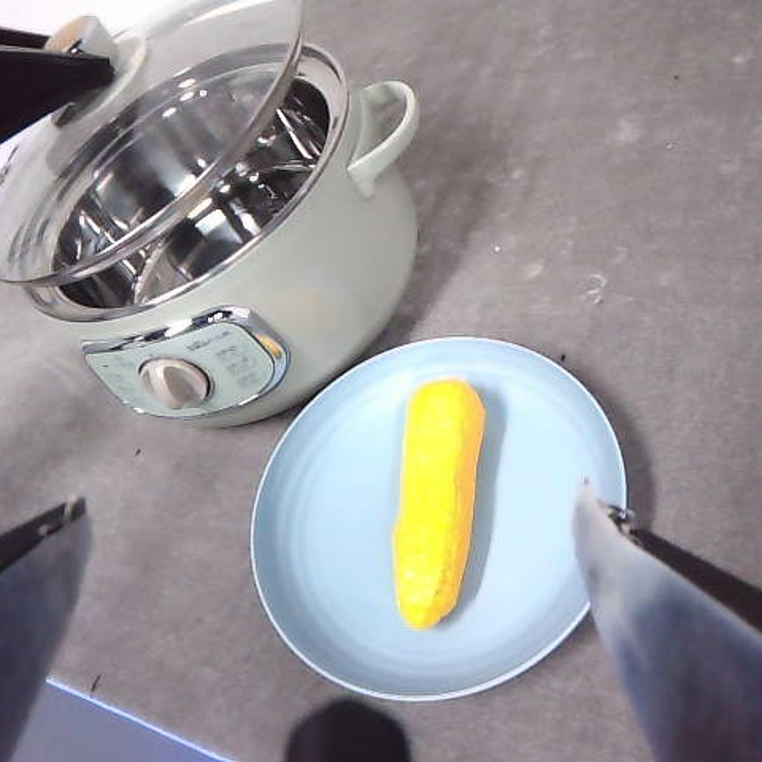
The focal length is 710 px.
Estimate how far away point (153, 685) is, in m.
0.40
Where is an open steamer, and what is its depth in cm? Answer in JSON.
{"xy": [294, 286], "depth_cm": 39.1}
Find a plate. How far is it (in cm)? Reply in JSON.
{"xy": [324, 478], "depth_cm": 42.1}
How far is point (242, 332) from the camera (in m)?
0.39
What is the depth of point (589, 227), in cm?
45.5
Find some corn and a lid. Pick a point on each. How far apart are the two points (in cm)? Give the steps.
Corn: at (438, 497), depth ~ 35.0 cm
Lid: at (151, 129), depth ~ 50.1 cm
Gap across the image ~ 29.3 cm
Depth gap = 50.1 - 35.0 = 15.1 cm
Distance = sqrt(gap across the image**2 + depth gap**2) = sqrt(29.3**2 + 15.1**2) = 33.0 cm
